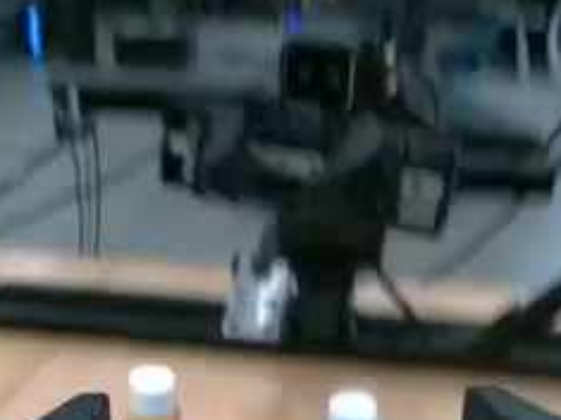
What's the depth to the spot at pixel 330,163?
0.45 m
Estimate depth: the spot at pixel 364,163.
0.44 m
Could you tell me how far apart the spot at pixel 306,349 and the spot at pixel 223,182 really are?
0.27 m
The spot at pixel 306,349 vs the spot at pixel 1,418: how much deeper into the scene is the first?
0.12 m
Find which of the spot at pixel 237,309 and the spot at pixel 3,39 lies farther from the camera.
the spot at pixel 3,39
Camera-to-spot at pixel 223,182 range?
0.45 m
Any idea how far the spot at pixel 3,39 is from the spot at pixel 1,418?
4.74 m
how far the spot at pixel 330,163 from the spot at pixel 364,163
0.02 m
